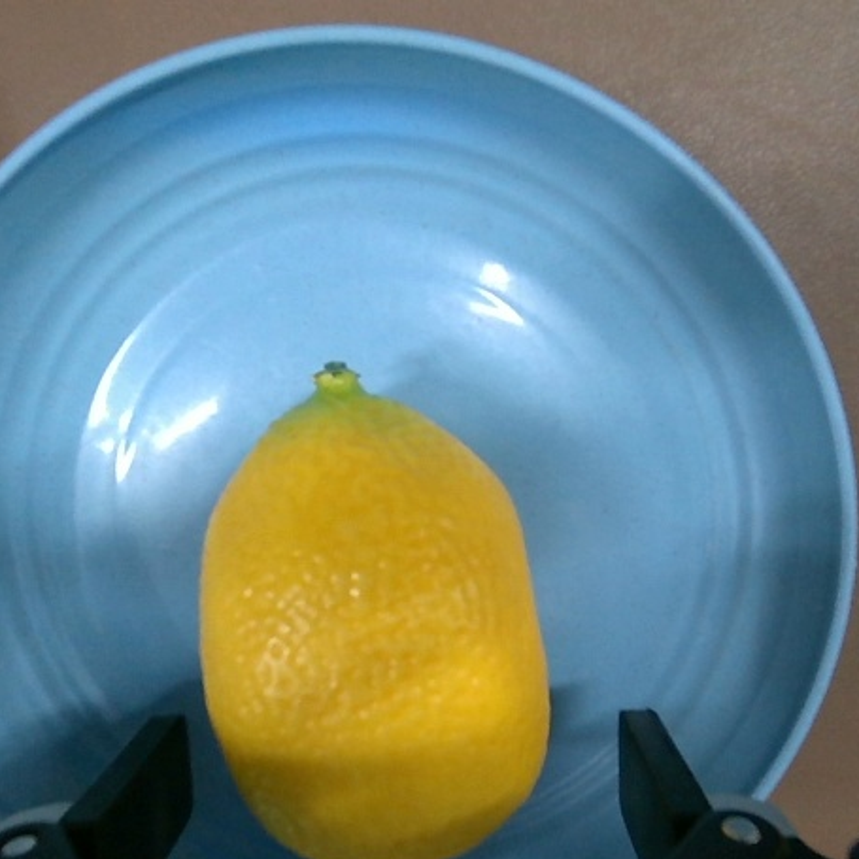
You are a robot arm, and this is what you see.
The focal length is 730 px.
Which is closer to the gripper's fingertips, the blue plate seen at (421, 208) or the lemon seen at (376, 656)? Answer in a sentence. Closer one's the lemon.
